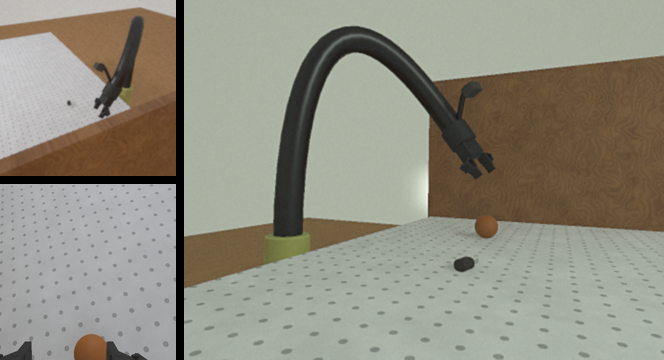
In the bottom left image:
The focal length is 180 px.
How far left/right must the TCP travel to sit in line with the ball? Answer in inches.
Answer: Right: 1.0 inches.
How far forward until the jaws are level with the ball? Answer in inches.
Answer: 3.3 inches.
